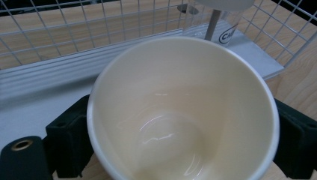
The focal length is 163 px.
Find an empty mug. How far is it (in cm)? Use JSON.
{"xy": [183, 112], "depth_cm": 12.9}
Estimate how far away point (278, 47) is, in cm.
31.7
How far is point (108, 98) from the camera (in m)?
0.083
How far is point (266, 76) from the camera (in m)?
0.248
